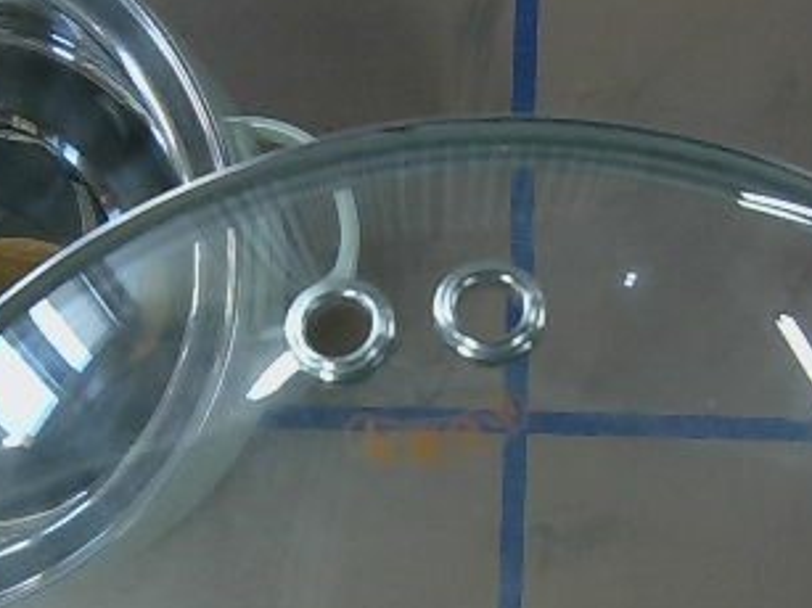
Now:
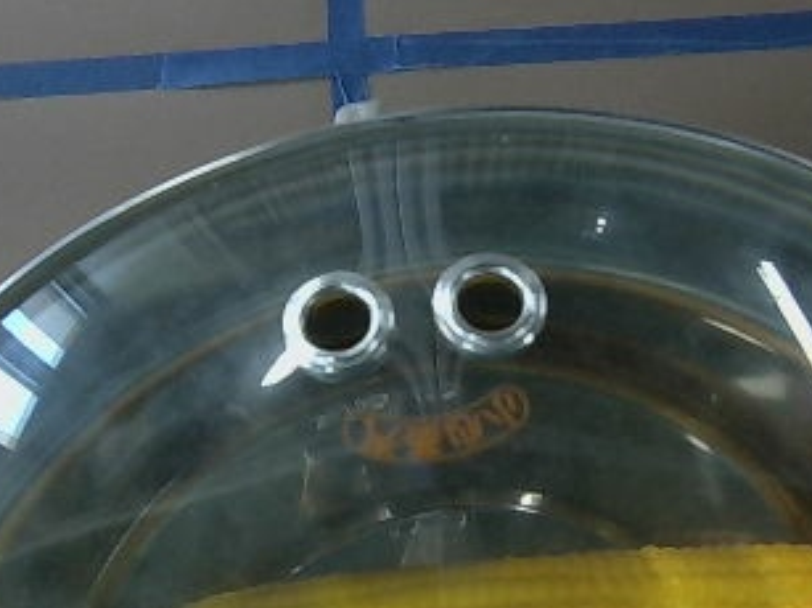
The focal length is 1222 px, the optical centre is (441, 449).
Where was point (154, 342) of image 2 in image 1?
out of view
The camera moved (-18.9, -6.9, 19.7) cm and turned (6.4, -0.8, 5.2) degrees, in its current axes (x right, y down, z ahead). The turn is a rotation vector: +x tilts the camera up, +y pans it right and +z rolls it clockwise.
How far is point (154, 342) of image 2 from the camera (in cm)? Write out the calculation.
In image 1: out of view, so can't triangulate
Depth ≈ 21.0 cm
